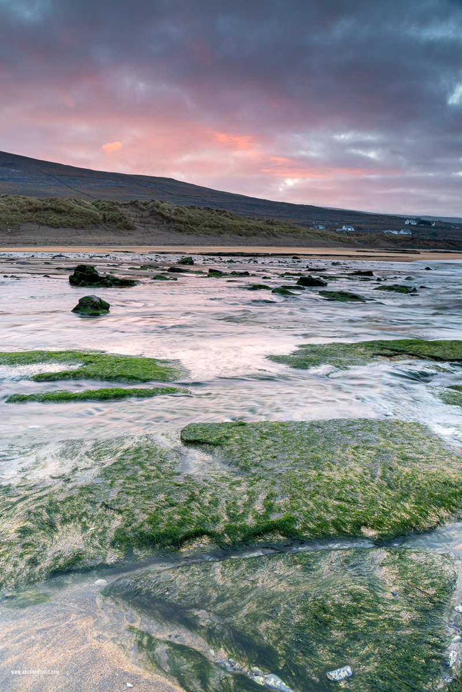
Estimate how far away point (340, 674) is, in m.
1.405
